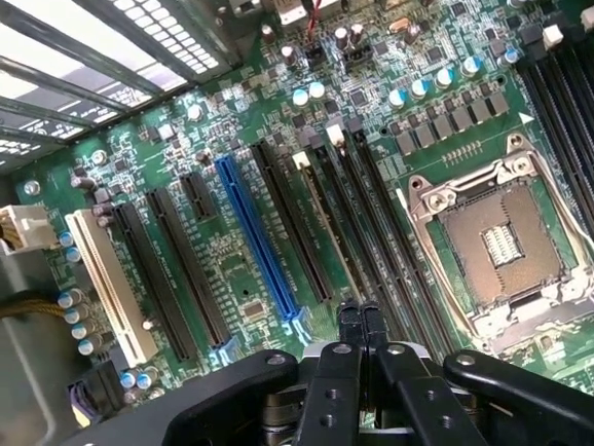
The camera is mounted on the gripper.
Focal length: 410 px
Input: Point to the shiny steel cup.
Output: not in frame
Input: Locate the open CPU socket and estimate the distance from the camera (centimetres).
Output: (502, 244), 21 centimeters
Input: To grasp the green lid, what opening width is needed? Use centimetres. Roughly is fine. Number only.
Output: not in frame
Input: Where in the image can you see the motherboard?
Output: (231, 281)
